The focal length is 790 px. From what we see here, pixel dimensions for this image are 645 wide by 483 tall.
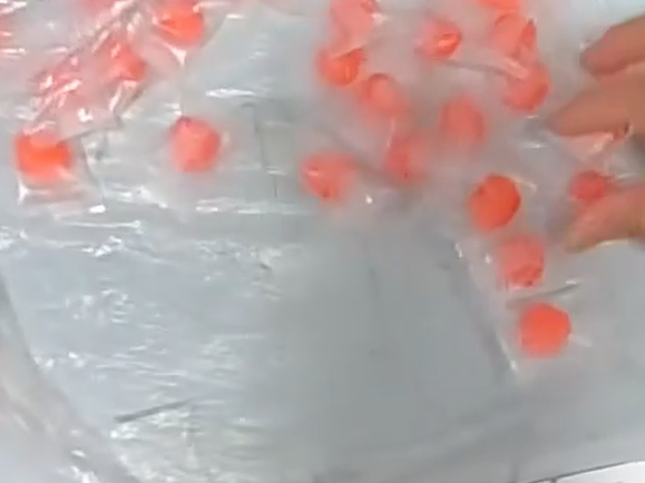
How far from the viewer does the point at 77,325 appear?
336mm

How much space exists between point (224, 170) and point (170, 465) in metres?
0.125

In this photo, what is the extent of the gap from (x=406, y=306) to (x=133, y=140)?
5.28 inches

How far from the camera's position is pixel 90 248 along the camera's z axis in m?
0.339

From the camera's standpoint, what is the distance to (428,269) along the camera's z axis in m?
0.335

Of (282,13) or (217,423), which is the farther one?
(282,13)

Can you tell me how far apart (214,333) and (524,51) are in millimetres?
174

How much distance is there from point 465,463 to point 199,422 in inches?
4.44

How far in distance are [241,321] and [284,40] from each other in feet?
0.405

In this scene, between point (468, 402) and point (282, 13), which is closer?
point (468, 402)

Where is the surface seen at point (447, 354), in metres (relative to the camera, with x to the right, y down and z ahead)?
(0.054, 0.049, 0.329)

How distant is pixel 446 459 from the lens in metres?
0.322

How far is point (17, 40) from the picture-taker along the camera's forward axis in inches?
11.79

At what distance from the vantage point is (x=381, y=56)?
0.341 meters

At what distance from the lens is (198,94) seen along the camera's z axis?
35.1cm

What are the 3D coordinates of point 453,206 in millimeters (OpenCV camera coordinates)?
(56, -14, 334)

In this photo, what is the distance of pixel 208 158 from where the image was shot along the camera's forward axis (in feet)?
1.110

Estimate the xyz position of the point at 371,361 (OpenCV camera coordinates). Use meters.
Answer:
(0.021, 0.052, 0.331)

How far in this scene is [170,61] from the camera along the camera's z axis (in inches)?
13.69

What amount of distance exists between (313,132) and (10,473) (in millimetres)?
189
